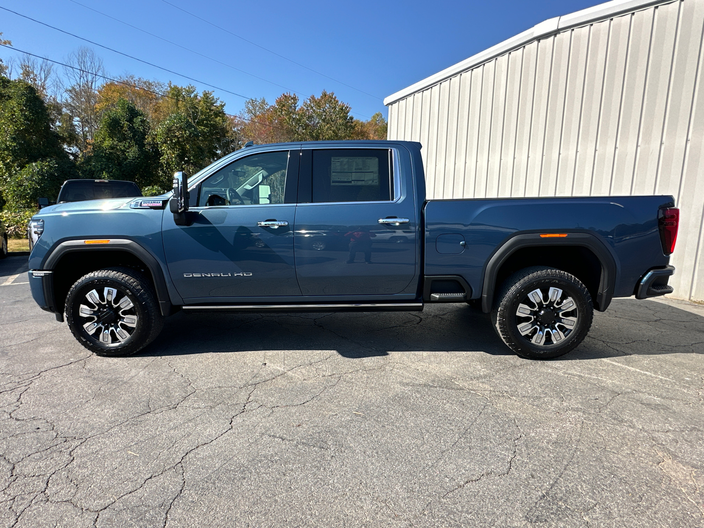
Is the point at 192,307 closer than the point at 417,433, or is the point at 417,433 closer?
the point at 417,433

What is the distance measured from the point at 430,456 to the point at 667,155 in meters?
6.63

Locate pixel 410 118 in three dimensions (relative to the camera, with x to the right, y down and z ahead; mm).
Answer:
(1571, -3918, 11406)

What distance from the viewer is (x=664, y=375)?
3.71 metres

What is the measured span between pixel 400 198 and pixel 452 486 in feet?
8.12

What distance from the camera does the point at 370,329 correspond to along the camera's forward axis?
4.99 m

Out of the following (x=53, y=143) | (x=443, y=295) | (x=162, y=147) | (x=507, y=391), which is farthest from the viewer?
(x=162, y=147)

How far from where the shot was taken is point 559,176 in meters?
7.86

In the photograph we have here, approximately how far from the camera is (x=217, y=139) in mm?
27703

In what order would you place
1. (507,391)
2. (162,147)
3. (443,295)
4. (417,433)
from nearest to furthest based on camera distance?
1. (417,433)
2. (507,391)
3. (443,295)
4. (162,147)

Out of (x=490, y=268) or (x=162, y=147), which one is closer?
(x=490, y=268)

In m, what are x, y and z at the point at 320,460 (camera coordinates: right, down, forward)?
(-0.19, 1.16, 2.50)

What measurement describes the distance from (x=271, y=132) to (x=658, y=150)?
39.3m

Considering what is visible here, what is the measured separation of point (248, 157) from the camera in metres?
4.08

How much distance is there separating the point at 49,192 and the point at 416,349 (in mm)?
14211

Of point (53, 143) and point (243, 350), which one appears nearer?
point (243, 350)

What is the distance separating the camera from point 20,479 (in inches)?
92.2

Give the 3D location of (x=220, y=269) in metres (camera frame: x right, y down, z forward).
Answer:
(-1.22, 0.05, 3.92)

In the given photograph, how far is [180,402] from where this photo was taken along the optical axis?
3.20 m

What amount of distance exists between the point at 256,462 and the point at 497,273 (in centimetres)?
275

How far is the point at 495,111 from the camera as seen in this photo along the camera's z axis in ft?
28.8

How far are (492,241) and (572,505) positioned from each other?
7.28ft

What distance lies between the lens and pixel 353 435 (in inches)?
108
